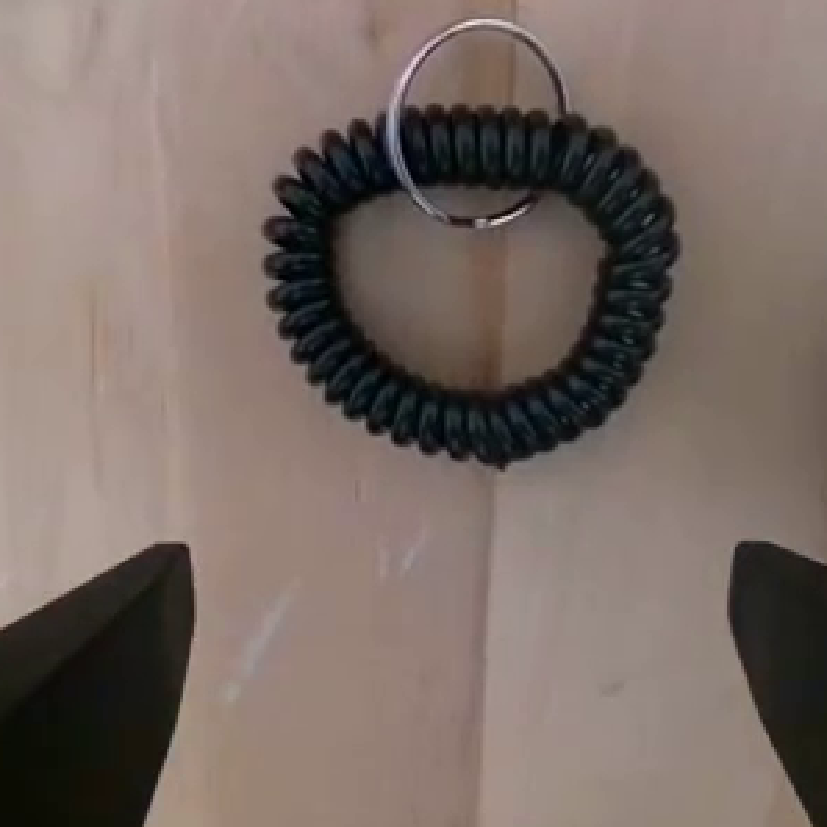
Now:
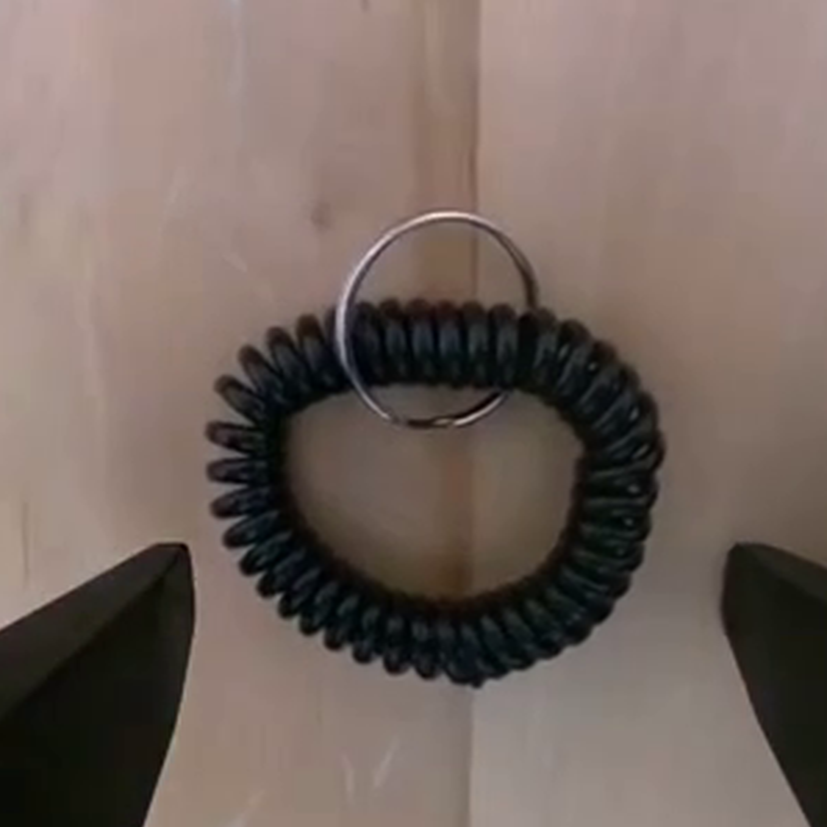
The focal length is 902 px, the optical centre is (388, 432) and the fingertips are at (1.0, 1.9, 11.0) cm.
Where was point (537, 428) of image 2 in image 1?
[565, 226]
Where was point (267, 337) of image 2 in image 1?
[322, 139]
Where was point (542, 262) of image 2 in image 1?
[573, 71]
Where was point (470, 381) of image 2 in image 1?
[506, 182]
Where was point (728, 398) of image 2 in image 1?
[738, 200]
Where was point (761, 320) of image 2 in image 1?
[773, 129]
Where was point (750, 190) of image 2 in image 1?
[770, 3]
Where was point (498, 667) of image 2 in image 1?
[523, 449]
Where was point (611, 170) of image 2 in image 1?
out of view
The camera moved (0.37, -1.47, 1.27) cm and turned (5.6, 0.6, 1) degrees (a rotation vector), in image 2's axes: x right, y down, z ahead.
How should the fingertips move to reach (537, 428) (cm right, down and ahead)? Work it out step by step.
In image 1: (565, 226)
Lens distortion: small
Without the rotation = (565, 226) rotated by (-5.6, -0.6, -1) degrees = (549, 314)
Parallax in y = 314 − 428 = -114 px
Pixels from centre = 314 − 432 = -118 px
Depth = (focal length × move down − pixels from centre × move ahead) ÷ parallax = (902 × (-1.47) − (-118) × 1.27) ÷ (-114) = (-1325.94 − (-149.86)) ÷ (-114) = -1176.08 ÷ (-114) = 10.3 cm
Right of the camera = (x − centre x) × depth ÷ focal length = (537 − 388) × 10.3 ÷ 902 = 1.7 cm
Down from the camera = (y − centre y) × depth ÷ focal length = (428 − 432) × 10.3 ÷ 902 = 0.0 cm
From the fingertips = (right, down, depth) − fingertips = (1.7, 0.0, 10.3) − (1.0, 1.9, 11.0) = (0.7, -1.9, -0.7) cm
Is that point where the fingertips would close? no
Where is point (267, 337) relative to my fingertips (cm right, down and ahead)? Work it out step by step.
In image 1: (322, 139)
Lens distortion: small
Without the rotation = (322, 139) rotated by (-5.6, -0.6, -1) degrees = (310, 235)
Parallax in y = 235 − 337 = -102 px
Pixels from centre = 235 − 432 = -197 px
Depth = (focal length × move down − pixels from centre × move ahead) ÷ parallax = (902 × (-1.47) − (-197) × 1.27) ÷ (-102) = (-1325.94 − (-250.19)) ÷ (-102) = -1075.75 ÷ (-102) = 10.5 cm
Right of the camera = (x − centre x) × depth ÷ focal length = (267 − 388) × 10.5 ÷ 902 = -1.4 cm
Down from the camera = (y − centre y) × depth ÷ focal length = (337 − 432) × 10.5 ÷ 902 = -1.1 cm
From the fingertips = (right, down, depth) − fingertips = (-1.4, -1.1, 10.5) − (1.0, 1.9, 11.0) = (-2.4, -3.0, -0.5) cm
Is that point where the fingertips would close? no
